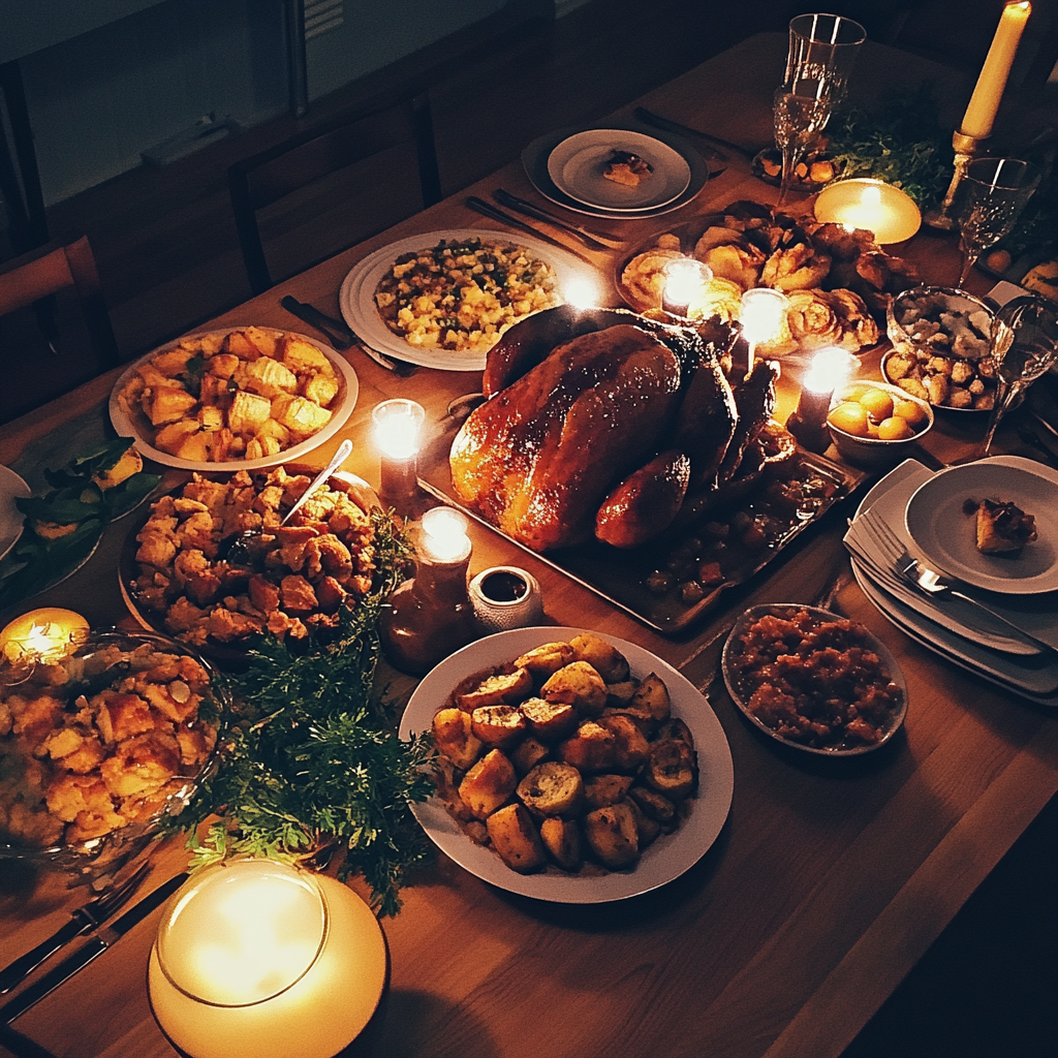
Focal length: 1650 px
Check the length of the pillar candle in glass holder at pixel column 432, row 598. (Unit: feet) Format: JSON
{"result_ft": 0.4}
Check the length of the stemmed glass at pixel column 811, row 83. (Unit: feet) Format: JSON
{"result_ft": 0.7}
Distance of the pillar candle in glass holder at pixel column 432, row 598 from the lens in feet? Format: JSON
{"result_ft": 4.4}
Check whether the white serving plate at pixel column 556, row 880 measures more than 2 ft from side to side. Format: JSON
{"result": false}
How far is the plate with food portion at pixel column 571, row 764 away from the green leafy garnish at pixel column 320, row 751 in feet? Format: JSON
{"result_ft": 0.6}
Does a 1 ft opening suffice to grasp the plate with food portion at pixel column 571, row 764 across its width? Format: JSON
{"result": true}
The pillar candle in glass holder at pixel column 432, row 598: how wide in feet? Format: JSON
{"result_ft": 0.2}
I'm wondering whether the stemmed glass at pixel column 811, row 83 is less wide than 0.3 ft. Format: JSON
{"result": true}
